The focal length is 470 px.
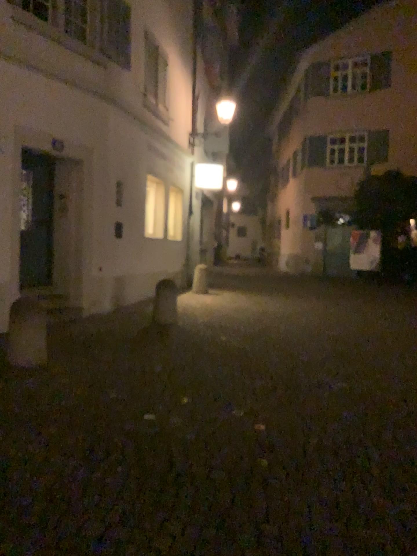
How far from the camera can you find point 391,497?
2768 mm

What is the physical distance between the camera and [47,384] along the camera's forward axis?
422 centimetres

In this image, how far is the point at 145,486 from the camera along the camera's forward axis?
2727mm

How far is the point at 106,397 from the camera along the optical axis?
4.03 meters

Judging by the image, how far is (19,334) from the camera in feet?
15.6

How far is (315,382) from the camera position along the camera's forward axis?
4.82 metres

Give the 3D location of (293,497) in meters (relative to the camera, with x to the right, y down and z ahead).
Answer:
(0.49, 1.29, 2.70)

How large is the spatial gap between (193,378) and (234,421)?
1.06 metres

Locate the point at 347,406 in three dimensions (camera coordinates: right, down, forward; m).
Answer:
(1.25, 1.20, 4.20)

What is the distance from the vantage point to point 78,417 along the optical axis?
3598 mm

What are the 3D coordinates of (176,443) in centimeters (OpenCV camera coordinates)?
(-22, 119, 328)

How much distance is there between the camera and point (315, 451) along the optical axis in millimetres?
3277

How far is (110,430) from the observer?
342 cm

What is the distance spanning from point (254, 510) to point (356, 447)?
46.1 inches
